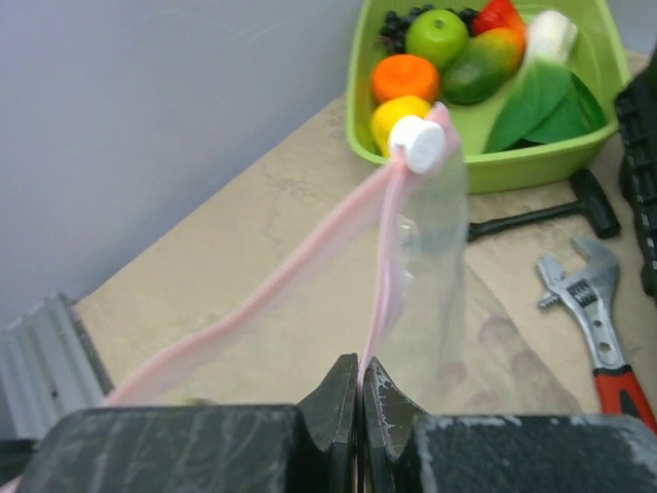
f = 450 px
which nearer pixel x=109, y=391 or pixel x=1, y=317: pixel x=109, y=391
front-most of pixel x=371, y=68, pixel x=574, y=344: pixel x=574, y=344
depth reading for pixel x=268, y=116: 62 cm
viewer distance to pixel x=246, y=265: 52 cm
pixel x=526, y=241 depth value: 42 cm
